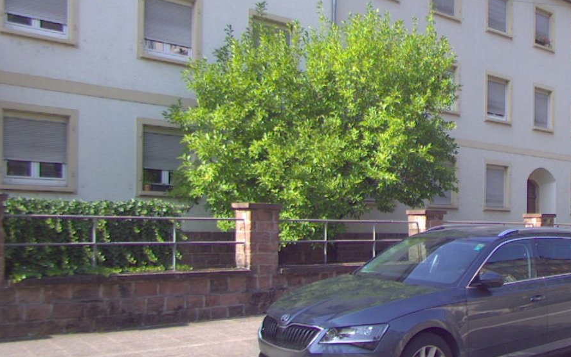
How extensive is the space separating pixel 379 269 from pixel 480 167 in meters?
15.9

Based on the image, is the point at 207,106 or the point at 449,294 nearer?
the point at 449,294

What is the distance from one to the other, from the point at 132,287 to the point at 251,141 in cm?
477

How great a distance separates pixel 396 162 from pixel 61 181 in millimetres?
7058

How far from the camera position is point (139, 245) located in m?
9.33

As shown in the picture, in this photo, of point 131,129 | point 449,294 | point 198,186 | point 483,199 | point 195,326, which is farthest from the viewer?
point 483,199

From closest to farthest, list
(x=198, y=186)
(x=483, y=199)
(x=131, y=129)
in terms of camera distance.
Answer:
1. (x=198, y=186)
2. (x=131, y=129)
3. (x=483, y=199)

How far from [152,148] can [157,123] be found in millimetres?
581

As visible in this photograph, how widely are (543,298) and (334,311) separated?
2.15 meters

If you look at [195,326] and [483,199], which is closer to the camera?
[195,326]

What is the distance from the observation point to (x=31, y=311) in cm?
797

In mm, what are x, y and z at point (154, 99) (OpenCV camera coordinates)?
(-2886, -1694, 15334)

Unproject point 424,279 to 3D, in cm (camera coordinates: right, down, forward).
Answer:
(127, 88, 567)

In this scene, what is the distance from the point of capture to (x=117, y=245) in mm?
9195

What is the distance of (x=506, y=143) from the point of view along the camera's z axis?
21.9 meters

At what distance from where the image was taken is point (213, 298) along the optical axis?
915cm

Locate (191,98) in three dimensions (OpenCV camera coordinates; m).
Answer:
(-2.14, -1.79, 15.79)

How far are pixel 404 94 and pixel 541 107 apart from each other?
11.7 m

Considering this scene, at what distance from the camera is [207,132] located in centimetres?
1354

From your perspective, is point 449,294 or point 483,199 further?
point 483,199

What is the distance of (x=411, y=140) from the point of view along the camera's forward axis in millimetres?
12640

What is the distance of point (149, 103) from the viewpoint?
1528 centimetres

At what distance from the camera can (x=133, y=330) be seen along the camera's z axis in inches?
319
